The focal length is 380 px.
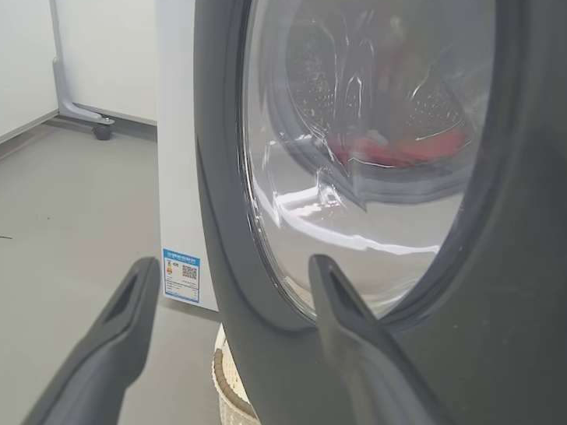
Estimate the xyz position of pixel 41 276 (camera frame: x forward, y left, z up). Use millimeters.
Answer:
(526, 364, -97)

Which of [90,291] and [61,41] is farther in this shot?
[61,41]

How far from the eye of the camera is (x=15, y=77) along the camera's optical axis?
0.88 meters

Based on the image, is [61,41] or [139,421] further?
[61,41]

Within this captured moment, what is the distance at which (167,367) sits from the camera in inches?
19.80

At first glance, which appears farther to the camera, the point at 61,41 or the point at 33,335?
the point at 61,41

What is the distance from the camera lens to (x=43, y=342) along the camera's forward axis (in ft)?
1.50

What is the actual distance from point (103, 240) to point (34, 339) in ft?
0.69

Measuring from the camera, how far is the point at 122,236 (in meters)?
0.65

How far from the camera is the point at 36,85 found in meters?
0.95

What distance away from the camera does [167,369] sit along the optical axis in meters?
0.50

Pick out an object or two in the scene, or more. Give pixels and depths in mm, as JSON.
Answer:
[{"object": "blue label", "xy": [181, 275], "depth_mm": 575}]

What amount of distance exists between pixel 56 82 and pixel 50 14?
176 millimetres

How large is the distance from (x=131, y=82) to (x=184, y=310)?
71.4 centimetres

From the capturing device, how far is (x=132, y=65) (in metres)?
0.99

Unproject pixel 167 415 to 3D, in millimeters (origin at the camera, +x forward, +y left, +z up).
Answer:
(453, 145, -256)

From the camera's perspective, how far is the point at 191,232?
53.7cm

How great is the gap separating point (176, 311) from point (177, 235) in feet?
0.42
